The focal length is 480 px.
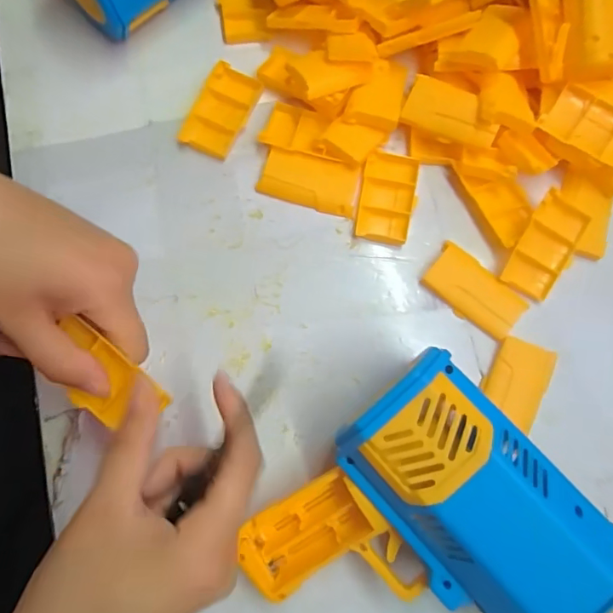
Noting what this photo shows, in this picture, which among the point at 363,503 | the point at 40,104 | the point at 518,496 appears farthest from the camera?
the point at 40,104

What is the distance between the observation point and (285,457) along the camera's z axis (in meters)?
0.287

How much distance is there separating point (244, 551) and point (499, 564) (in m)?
0.126

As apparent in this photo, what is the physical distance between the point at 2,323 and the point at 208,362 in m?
0.123

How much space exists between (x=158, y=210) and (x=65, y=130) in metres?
0.092

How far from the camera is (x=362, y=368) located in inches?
11.89

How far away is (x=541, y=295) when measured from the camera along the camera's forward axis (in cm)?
31.1

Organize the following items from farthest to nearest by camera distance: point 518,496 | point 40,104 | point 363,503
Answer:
1. point 40,104
2. point 363,503
3. point 518,496

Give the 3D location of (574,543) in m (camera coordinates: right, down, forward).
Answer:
(0.116, 0.103, 0.207)

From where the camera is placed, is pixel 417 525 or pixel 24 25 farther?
pixel 24 25

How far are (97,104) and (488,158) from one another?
27.8 cm

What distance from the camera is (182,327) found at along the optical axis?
30.6 centimetres

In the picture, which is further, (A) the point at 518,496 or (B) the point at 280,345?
(B) the point at 280,345

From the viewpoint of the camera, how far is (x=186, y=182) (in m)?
0.327

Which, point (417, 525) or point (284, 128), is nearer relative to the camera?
point (417, 525)

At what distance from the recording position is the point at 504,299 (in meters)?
0.306

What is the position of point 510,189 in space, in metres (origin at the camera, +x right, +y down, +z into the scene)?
(0.138, -0.079, 0.323)

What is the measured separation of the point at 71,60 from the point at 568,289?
0.388m

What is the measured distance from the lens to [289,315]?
31.0cm

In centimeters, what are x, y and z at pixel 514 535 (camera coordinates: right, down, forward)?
(9.2, 10.1, 21.0)

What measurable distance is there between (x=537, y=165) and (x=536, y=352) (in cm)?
12.2

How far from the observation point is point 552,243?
310mm

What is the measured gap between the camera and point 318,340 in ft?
1.008
